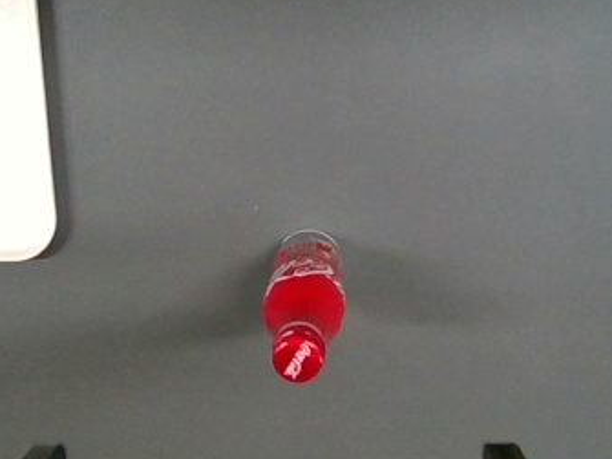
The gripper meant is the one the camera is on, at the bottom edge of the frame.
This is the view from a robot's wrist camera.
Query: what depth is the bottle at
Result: I'd say 40.8 centimeters.
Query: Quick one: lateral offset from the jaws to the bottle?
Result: Approximately 0.4 centimeters to the right.
